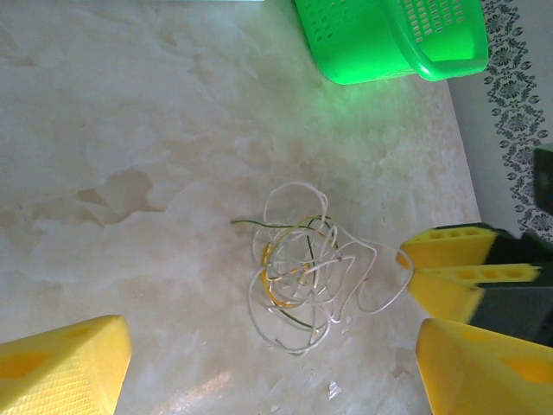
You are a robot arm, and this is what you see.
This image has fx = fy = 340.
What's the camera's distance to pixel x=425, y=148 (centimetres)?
about 47 centimetres

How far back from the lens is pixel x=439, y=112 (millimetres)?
about 530 millimetres

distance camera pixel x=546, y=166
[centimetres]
about 19 centimetres

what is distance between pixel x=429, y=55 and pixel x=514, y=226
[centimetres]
about 38 centimetres

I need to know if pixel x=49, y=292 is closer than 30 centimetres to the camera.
yes

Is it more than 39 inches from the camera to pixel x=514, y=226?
no

